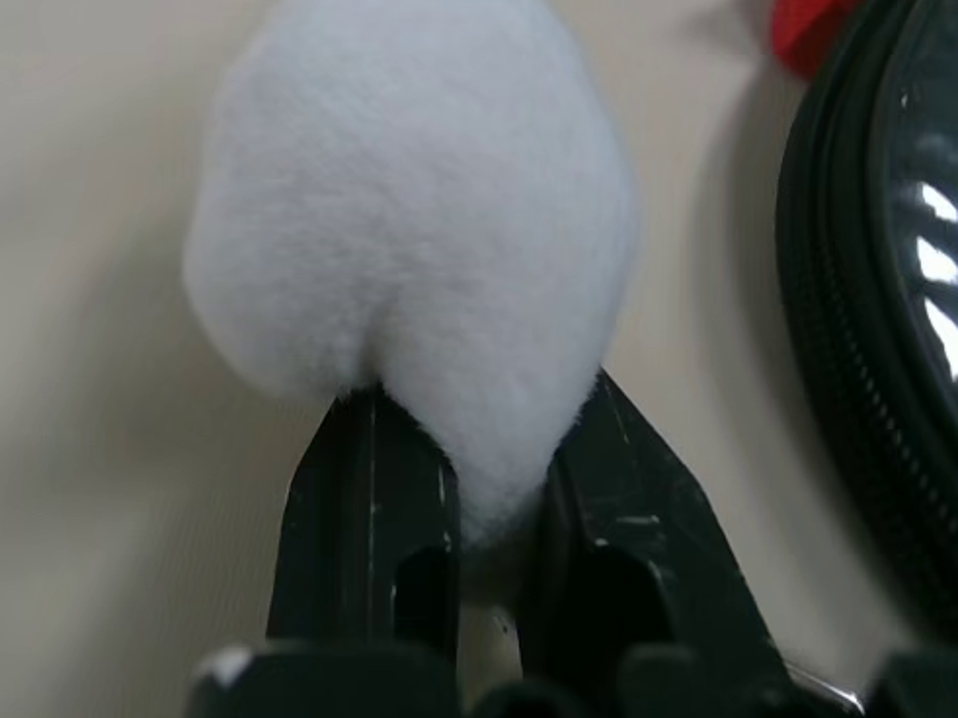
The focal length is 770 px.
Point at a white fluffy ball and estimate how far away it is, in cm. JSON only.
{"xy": [410, 194], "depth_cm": 6.6}
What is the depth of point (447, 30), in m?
0.073
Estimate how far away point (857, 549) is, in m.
0.109
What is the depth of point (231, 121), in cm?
7.3
